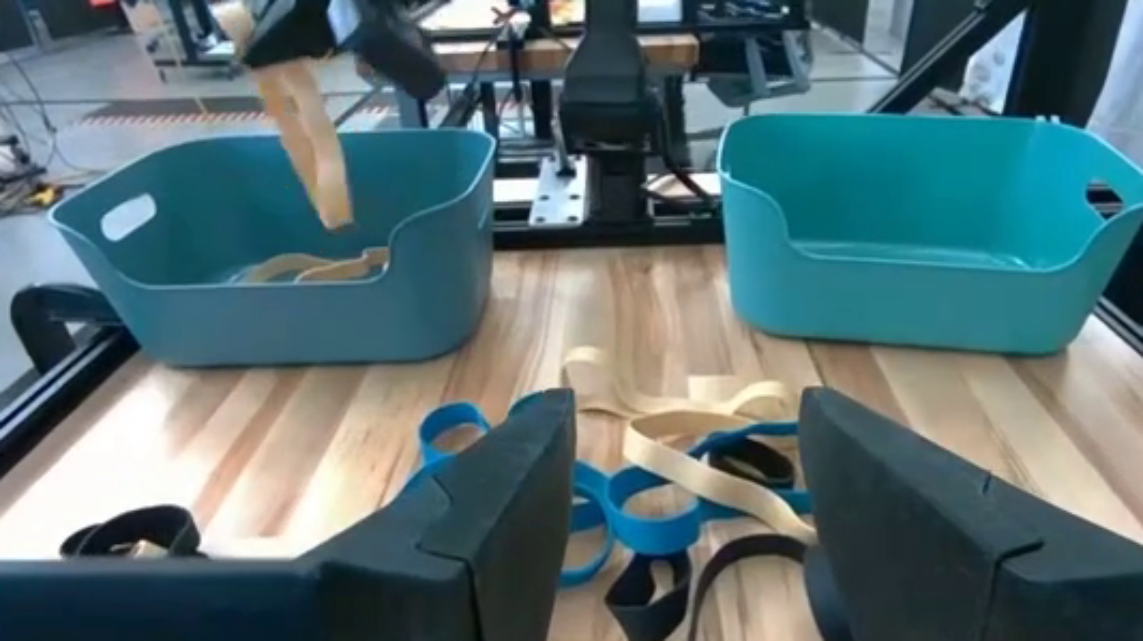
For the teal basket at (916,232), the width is 0.249 metres.
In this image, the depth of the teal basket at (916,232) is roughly 0.624 metres.
